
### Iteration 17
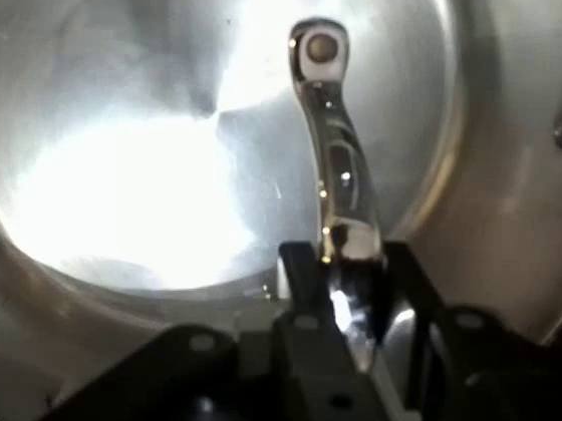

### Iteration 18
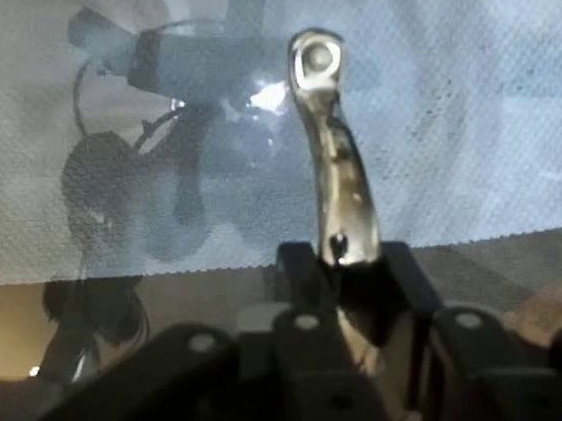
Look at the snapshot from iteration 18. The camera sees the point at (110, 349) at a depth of 31.5 cm.
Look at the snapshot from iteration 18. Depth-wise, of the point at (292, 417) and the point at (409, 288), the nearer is the point at (292, 417).
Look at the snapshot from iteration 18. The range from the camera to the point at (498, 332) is 13.0 cm.
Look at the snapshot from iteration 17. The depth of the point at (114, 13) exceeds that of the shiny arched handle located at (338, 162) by 12.3 cm.
